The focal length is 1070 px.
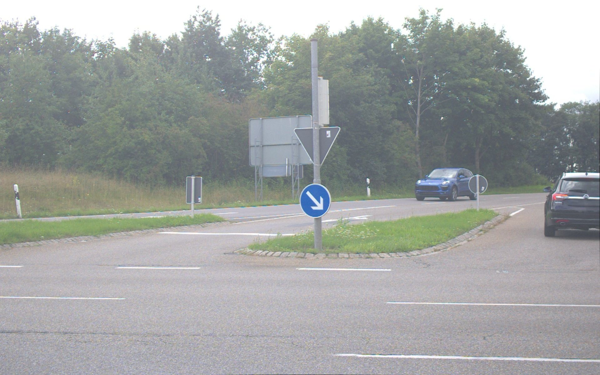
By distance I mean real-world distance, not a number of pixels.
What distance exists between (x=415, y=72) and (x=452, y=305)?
61.3m

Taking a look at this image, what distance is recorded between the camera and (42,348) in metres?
9.10

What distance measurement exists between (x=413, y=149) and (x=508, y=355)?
57.8 meters

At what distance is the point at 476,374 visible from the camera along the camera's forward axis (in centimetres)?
788

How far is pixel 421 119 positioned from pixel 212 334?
65.0 meters

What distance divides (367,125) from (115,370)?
2141 inches

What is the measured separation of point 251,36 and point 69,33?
13.1m

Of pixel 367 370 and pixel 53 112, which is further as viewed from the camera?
pixel 53 112

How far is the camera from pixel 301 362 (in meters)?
8.36

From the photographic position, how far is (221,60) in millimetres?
65741

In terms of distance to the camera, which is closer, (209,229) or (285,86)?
(209,229)

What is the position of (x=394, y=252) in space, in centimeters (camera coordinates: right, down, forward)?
(168, 118, 1851)

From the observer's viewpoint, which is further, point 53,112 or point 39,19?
point 39,19

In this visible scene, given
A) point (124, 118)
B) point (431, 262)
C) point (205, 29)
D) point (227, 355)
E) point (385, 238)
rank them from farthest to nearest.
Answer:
point (205, 29) > point (124, 118) > point (385, 238) > point (431, 262) > point (227, 355)

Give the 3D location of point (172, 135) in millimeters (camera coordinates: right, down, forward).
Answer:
(-5716, -2169, 48788)

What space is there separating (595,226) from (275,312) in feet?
46.8

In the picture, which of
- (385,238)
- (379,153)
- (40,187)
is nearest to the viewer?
(385,238)

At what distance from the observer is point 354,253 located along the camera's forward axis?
60.8 ft

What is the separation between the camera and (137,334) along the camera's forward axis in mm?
9782

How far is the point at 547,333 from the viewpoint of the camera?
32.2 ft

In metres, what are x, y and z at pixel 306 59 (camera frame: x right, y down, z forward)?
(0.43, -6.72, 58.21)

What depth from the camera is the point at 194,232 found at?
26.2 m

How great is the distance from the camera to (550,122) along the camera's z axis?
2897 inches
